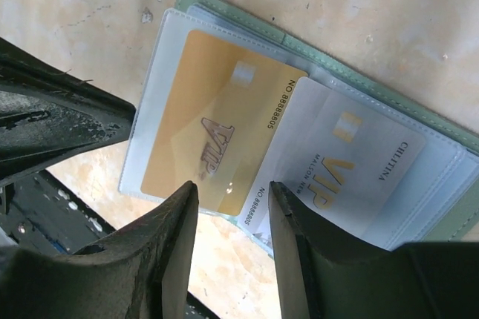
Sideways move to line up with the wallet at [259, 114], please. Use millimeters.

Best guess: 11 millimeters right.

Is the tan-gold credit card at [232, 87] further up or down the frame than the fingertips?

The tan-gold credit card at [232, 87] is further up in the frame.

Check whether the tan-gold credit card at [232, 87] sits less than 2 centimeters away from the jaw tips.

No.

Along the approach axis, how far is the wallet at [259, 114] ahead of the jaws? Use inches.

0.9 inches in the pointing direction.

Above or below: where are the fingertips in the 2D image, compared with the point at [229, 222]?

The fingertips appear above the point at [229, 222] in the 2D image.

